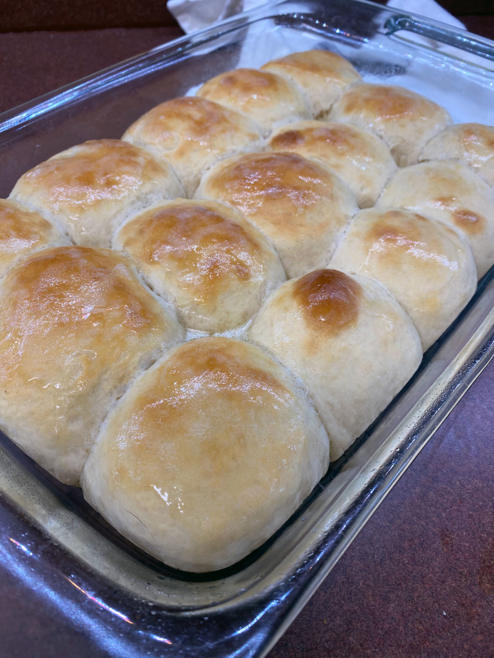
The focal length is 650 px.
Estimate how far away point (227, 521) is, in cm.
17.6
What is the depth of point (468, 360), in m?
0.21
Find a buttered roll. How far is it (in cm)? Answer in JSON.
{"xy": [207, 455], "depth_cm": 18.0}
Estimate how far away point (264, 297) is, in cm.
23.1
